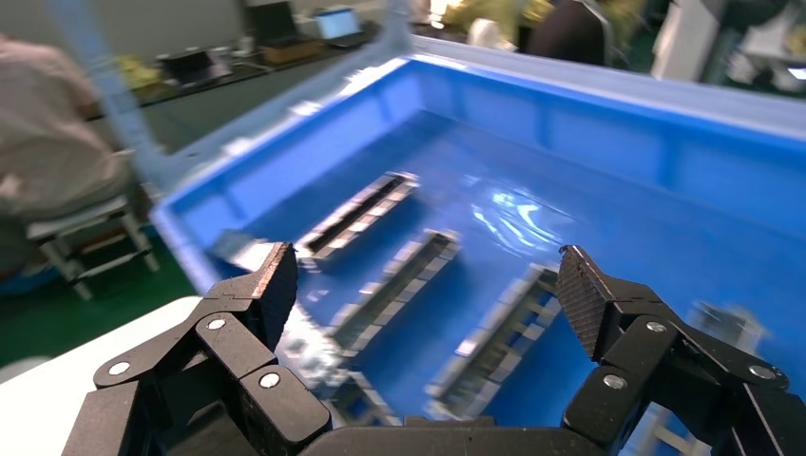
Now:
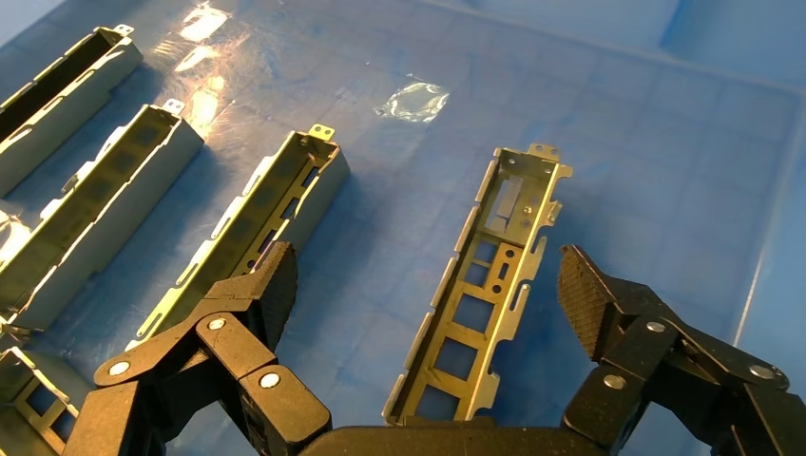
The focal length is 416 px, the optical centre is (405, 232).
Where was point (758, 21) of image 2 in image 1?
out of view
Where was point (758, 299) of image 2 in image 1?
out of view
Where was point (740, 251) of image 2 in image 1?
out of view
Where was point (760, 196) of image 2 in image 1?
out of view
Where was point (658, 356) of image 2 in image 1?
on the gripper
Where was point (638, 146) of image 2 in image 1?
out of view
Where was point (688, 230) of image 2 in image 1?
out of view
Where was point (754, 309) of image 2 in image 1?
out of view
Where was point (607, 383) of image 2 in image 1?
on the gripper
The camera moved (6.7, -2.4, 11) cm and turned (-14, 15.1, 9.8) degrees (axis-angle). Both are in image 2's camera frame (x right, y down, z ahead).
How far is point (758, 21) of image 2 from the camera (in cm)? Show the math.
In image 1: out of view, so can't triangulate
Depth ≈ 28.1 cm
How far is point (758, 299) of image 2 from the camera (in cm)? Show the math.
In image 1: out of view, so can't triangulate
Depth ≈ 20.2 cm
